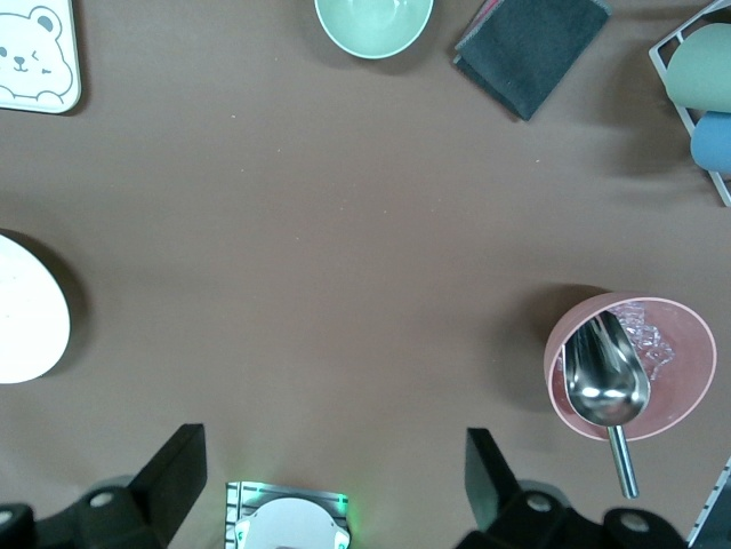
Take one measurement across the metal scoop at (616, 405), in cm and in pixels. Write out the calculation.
Real size ≈ 8.0 cm
Edges: (588, 420), (649, 389)
Size in pixels = sqrt((649 - 588)^2 + (420 - 389)^2) = 68 px
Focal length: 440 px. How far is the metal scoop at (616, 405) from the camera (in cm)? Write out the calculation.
Depth = focal length * real size / size in pixels = 440 * 8.0 / 68 = 51.8 cm
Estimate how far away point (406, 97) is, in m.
0.52
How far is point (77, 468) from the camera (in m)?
0.70
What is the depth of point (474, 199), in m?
0.56
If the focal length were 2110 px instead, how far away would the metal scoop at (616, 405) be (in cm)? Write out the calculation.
Depth = focal length * real size / size in pixels = 2110 * 8.0 / 68 = 248.2 cm
